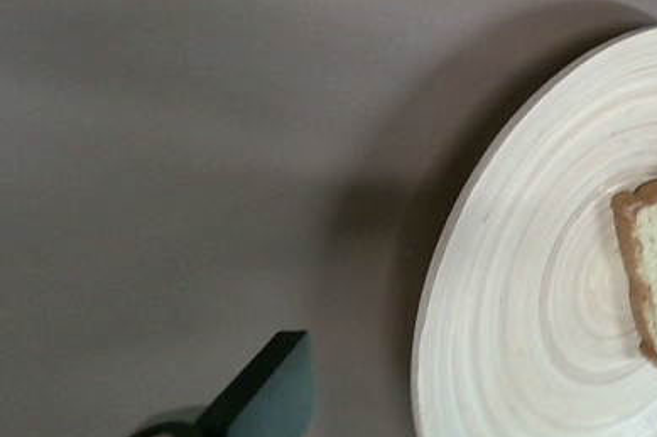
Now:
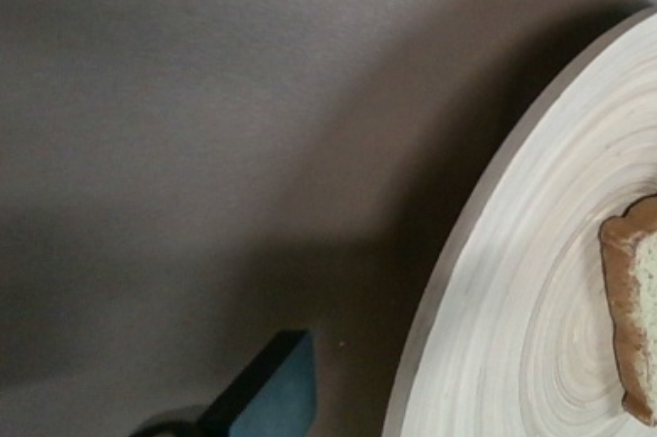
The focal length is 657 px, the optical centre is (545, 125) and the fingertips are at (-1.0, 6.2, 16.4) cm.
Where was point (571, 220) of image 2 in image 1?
[583, 188]
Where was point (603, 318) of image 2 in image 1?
[619, 273]
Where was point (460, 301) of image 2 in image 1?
[476, 229]
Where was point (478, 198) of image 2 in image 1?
[487, 159]
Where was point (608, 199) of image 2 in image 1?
[619, 177]
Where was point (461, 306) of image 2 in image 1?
[479, 234]
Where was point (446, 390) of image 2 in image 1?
[471, 293]
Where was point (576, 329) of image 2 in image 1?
[593, 277]
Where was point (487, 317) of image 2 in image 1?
[506, 250]
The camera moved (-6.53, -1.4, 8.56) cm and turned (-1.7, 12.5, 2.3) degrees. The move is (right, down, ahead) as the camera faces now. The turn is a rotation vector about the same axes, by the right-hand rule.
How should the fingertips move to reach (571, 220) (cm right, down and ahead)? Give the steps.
In image 1: (583, 188)
Lens distortion: small
Without the rotation = (583, 188) rotated by (1.7, -12.5, -2.3) degrees = (441, 170)
Parallax in x = 441 - 571 = -130 px
Pixels from centre = 441 - 545 = -104 px
Depth = (focal length * move right - pixels from centre * move ahead) / parallax = (657 * (-6.53) - (-104) * 8.56) / (-130) = (-4290.21 - (-890.24)) / (-130) = -3399.97 / (-130) = 26.2 cm
Right of the camera = (x - centre x) * depth / focal length = (571 - 545) * 26.2 / 657 = 1.0 cm
Down from the camera = (y - centre y) * depth / focal length = (220 - 125) * 26.2 / 657 = 3.8 cm
From the fingertips = (right, down, depth) - fingertips = (1.0, 3.8, 26.2) - (-1.0, 6.2, 16.4) = (2.0, -2.4, 9.8) cm
Would closing now pinch that exact spot? no
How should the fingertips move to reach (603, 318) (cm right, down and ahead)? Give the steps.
In image 1: (619, 273)
Lens distortion: small
Without the rotation = (619, 273) rotated by (1.7, -12.5, -2.3) degrees = (481, 252)
Parallax in x = 481 - 603 = -122 px
Pixels from centre = 481 - 545 = -64 px
Depth = (focal length * move right - pixels from centre * move ahead) / parallax = (657 * (-6.53) - (-64) * 8.56) / (-122) = (-4290.21 - (-547.84)) / (-122) = -3742.37 / (-122) = 30.7 cm
Right of the camera = (x - centre x) * depth / focal length = (603 - 545) * 30.7 / 657 = 2.7 cm
Down from the camera = (y - centre y) * depth / focal length = (318 - 125) * 30.7 / 657 = 9.0 cm
From the fingertips = (right, down, depth) - fingertips = (2.7, 9.0, 30.7) - (-1.0, 6.2, 16.4) = (3.7, 2.8, 14.3) cm
Would closing now pinch that exact spot? no
